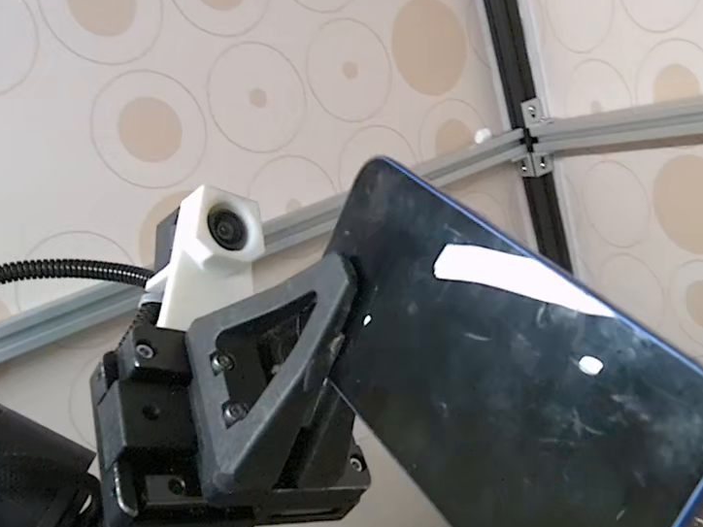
### Camera-to-phone at x=538, y=411 range? Use inches. Roughly is fine. Write numbers in words.
six inches

### What is the distance between the camera and the point at x=624, y=72? Use inches. Roughly is fine. Write numbers in words.
twenty-seven inches

### does the point at x=384, y=303 exceed 6 inches in distance from the camera
Reply YES or NO.
YES

### Which is at less depth: the point at x=471, y=476 or the point at x=577, y=12?
the point at x=471, y=476

### If I drew a straight line from the phone at x=538, y=411 to the point at x=176, y=186, how long would it be? Use inches. Roughly is fine. Write numbers in words.
twenty-three inches

### how far away is the point at x=176, y=186 from the camera in this shot
Use inches. Roughly is fine. Write numbers in words.
twenty-seven inches

